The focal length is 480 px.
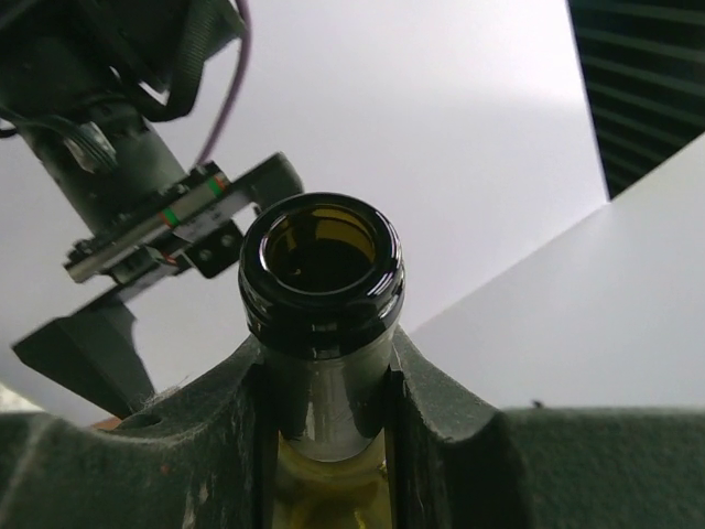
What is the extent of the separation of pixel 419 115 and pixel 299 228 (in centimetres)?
61.1

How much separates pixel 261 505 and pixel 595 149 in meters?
0.850

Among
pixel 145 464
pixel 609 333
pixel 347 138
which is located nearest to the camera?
pixel 145 464

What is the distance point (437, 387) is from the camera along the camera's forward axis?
0.294 feet

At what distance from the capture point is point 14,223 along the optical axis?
0.564 m

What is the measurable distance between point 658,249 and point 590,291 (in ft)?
0.396

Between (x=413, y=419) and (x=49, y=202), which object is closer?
(x=413, y=419)

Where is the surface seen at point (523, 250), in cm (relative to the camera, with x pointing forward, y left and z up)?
(85.6, -30.7, 2.5)

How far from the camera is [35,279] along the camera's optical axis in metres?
0.605

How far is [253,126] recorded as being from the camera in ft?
1.960

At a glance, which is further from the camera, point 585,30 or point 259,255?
point 585,30

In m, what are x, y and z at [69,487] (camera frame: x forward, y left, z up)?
(0.036, 0.022, -0.017)

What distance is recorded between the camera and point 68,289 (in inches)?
24.61

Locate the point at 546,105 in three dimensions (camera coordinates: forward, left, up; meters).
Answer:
(0.718, -0.293, 0.240)

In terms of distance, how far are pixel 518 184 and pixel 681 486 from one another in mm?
798

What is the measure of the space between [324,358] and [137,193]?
0.587 feet

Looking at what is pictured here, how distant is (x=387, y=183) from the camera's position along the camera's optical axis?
70.0 cm

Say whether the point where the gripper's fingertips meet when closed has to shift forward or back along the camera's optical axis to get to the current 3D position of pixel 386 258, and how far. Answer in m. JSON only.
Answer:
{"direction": "back", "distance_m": 0.065}

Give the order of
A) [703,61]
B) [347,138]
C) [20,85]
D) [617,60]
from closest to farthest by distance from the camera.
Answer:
[20,85], [347,138], [703,61], [617,60]

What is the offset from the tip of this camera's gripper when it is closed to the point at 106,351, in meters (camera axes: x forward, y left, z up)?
(0.068, 0.108, -0.020)

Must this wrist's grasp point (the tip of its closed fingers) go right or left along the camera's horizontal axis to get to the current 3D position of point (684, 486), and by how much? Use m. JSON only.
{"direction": "right", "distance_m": 0.027}

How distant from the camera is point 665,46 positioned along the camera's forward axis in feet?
6.618

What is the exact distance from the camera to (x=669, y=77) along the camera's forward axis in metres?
2.078

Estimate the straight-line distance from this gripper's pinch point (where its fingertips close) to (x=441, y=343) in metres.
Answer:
0.708

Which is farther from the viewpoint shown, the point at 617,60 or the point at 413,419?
the point at 617,60

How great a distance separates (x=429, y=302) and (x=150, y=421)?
794 mm

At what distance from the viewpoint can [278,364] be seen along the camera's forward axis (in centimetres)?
9.2
